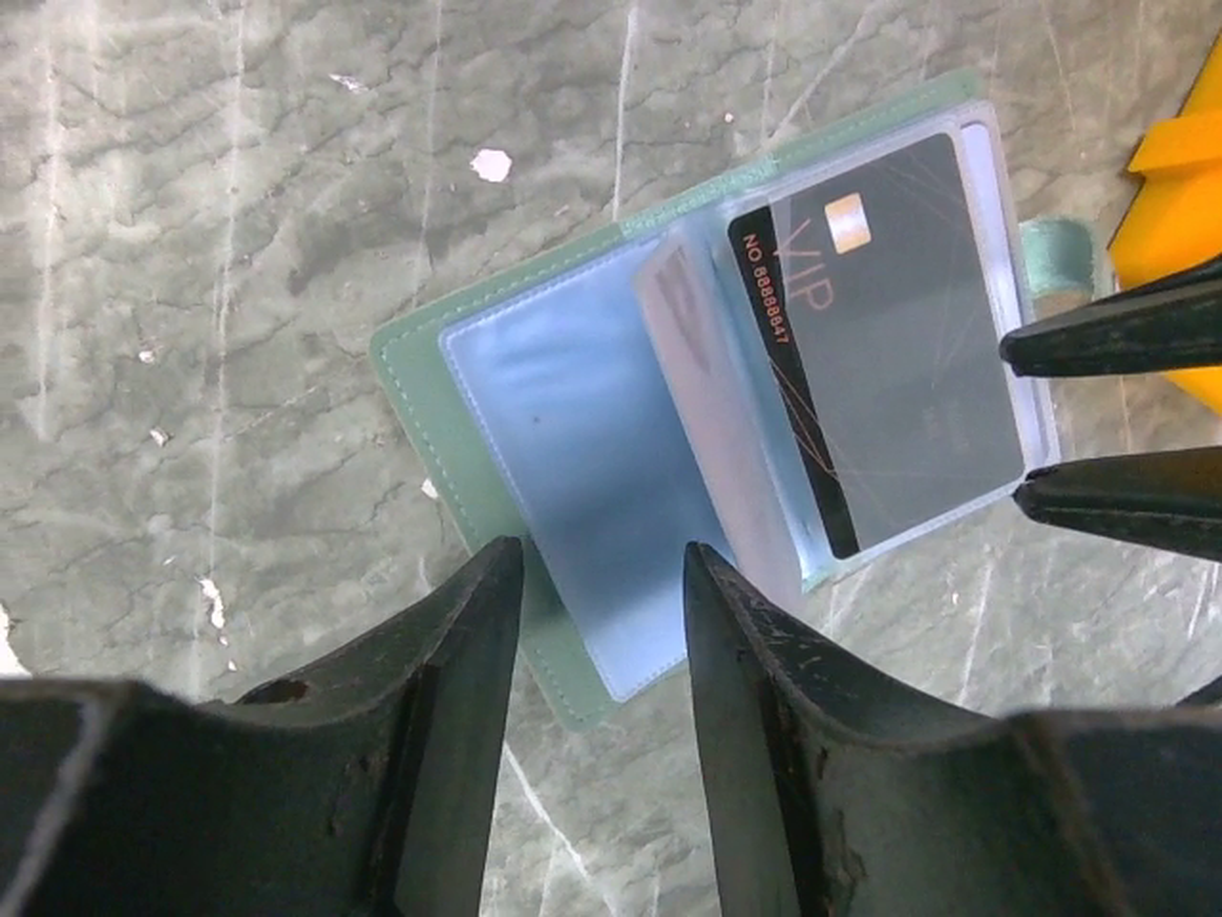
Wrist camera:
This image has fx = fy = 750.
Query: What is the true length of the black card located at <881, 333>, not its size in pixels, in centimeters? Leave out the unit.
Result: 8
Query: From the camera, how far is the black card located at <881, 333>, in centimeters? Leave out the unit.
Result: 17
